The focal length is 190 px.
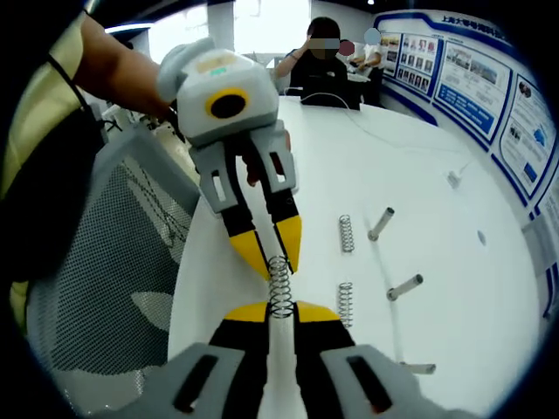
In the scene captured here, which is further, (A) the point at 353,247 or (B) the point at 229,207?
(A) the point at 353,247

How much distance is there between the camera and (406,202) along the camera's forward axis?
28.5 centimetres

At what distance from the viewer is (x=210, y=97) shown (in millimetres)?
85

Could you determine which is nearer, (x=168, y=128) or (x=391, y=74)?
(x=168, y=128)

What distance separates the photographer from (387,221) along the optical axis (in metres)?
0.204

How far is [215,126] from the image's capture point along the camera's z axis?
0.115 meters

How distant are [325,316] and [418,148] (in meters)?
0.598

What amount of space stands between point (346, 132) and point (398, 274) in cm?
38.7

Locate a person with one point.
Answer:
(322, 62)

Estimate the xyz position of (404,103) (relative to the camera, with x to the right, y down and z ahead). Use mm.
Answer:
(2154, -1978, 2264)

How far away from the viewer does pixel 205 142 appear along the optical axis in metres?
0.134

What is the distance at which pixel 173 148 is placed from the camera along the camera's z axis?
1.781 m

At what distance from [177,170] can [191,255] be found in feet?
0.438

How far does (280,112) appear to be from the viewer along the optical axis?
518 mm

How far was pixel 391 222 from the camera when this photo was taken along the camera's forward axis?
25.8 centimetres

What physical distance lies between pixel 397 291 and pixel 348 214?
136 millimetres

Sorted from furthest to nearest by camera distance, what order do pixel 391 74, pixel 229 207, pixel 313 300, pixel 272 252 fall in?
pixel 391 74, pixel 272 252, pixel 313 300, pixel 229 207

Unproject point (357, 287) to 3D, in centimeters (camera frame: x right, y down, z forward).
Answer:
(9.0, 8.7, 19.7)
